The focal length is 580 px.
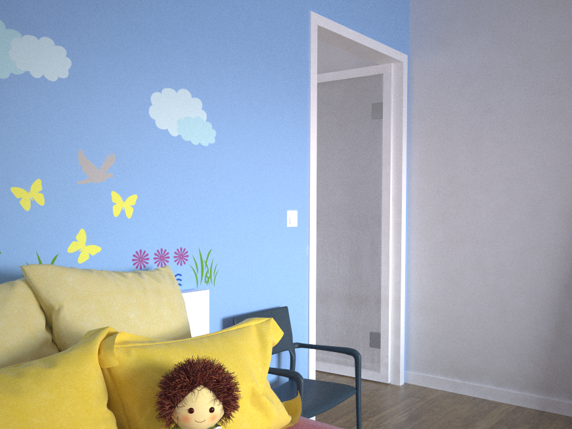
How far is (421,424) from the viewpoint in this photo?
3.02 metres

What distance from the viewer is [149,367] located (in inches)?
56.3

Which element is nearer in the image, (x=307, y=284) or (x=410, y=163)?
(x=307, y=284)

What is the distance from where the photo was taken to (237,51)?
2.56 metres

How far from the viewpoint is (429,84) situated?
12.1 feet

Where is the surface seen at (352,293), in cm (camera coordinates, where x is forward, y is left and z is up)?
(390, -45, -53)

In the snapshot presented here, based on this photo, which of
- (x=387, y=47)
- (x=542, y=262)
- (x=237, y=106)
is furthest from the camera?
(x=387, y=47)

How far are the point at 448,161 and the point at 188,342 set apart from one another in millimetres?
2491

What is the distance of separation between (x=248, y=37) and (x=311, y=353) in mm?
1567

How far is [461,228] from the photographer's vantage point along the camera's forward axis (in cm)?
355

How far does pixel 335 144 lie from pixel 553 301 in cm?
169

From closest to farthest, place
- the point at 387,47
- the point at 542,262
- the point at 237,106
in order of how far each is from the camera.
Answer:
the point at 237,106, the point at 542,262, the point at 387,47

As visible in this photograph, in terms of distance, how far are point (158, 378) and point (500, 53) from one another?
286cm

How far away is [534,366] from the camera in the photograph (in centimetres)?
327

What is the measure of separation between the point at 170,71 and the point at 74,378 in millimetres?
1353

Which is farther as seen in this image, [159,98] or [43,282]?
[159,98]

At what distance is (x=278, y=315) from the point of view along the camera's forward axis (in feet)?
8.86

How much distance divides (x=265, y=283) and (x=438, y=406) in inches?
54.6

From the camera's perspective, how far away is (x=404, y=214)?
3.74 metres

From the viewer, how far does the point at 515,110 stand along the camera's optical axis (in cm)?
335

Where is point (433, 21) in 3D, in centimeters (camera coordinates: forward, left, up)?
(368, -92, 121)

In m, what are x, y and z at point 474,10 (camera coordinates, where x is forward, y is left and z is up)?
(3.51, -1.13, 1.22)

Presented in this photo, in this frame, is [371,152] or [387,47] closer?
[387,47]
